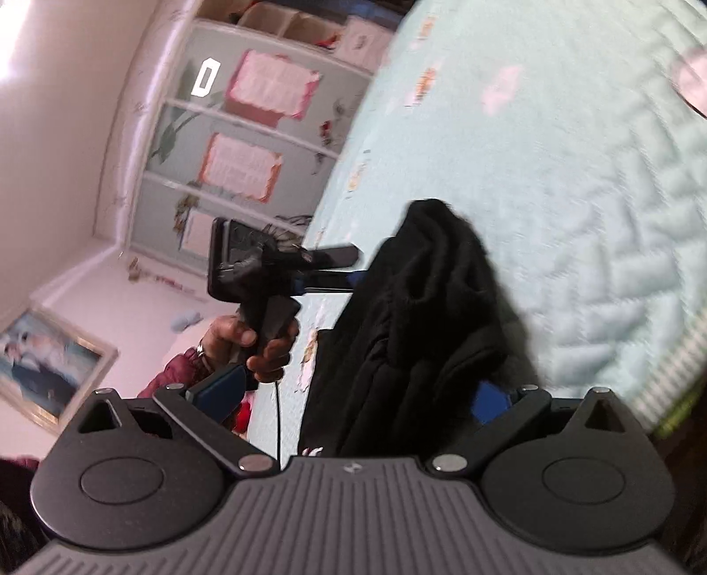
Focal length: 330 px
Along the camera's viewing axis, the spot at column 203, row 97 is 2.047m out.
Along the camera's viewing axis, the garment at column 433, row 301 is 0.130m out.
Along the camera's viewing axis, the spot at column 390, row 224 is 0.364m out.
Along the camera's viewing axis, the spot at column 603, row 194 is 0.098m out.
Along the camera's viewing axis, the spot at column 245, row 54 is 1.918m out.
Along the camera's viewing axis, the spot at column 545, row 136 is 0.137m out.
